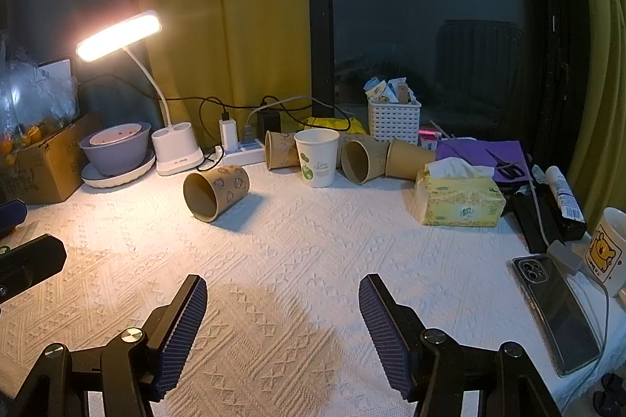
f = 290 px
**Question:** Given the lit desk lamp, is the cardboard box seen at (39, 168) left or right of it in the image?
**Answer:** Left.

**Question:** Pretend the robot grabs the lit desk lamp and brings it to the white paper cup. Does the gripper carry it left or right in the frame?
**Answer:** Right.

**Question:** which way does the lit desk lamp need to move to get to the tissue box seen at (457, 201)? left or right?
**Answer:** Right.

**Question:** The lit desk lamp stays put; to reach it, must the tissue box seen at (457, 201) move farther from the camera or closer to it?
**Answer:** Farther.

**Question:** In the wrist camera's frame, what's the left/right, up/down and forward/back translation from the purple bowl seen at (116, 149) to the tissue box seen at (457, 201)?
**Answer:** Right by 54.3 centimetres, down by 9.9 centimetres, back by 15.5 centimetres.

